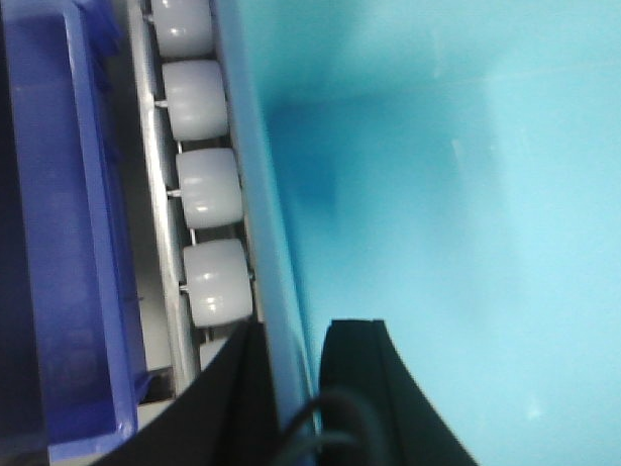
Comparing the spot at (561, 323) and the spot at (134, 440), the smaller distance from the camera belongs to the spot at (134, 440).
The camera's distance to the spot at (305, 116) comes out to 8.8 in.
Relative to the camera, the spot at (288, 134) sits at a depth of 8.8 in.
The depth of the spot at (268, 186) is 3.8 in.
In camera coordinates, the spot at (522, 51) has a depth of 8.4 in.
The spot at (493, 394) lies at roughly 8.3 in from the camera.
